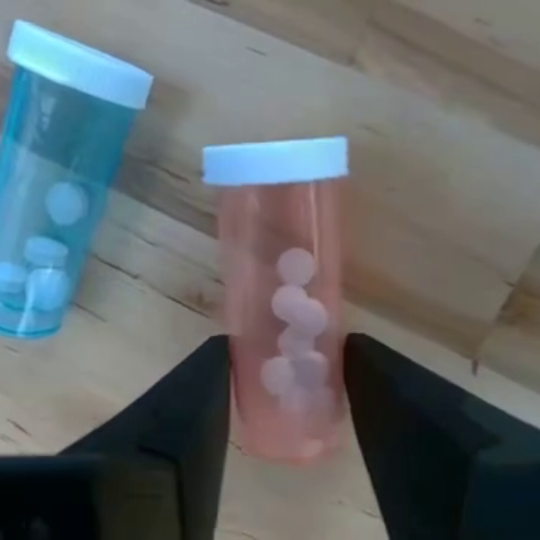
Which object is larger in real-world size, the white cap located at (x=47, y=53) or the pink medicine bottle?
Options: the white cap | the pink medicine bottle
the pink medicine bottle
As the image shows it, is the pink medicine bottle left or right of the white cap located at (x=47, y=53)?
Options: left | right
right
Ignoring left and right, is the white cap located at (x=47, y=53) up or down from the pink medicine bottle in the picture?
Options: up | down
up
